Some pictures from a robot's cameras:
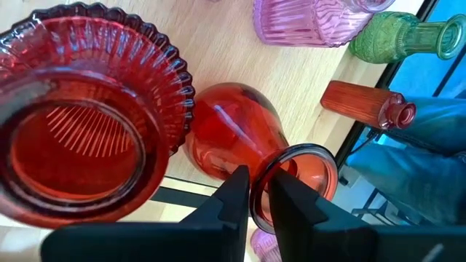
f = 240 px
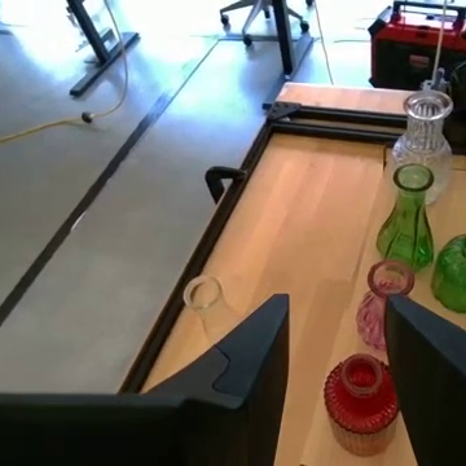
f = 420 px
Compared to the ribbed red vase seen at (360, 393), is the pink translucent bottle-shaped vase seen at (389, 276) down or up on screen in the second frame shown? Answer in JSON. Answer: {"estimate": "up"}
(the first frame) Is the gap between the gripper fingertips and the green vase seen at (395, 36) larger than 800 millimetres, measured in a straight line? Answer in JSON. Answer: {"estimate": false}
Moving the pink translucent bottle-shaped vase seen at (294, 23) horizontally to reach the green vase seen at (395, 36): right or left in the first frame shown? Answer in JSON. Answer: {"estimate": "right"}
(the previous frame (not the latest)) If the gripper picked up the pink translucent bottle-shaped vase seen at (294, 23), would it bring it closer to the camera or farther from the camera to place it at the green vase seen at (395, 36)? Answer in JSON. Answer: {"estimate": "farther"}
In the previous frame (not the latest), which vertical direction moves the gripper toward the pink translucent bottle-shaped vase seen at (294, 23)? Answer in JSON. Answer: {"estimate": "up"}
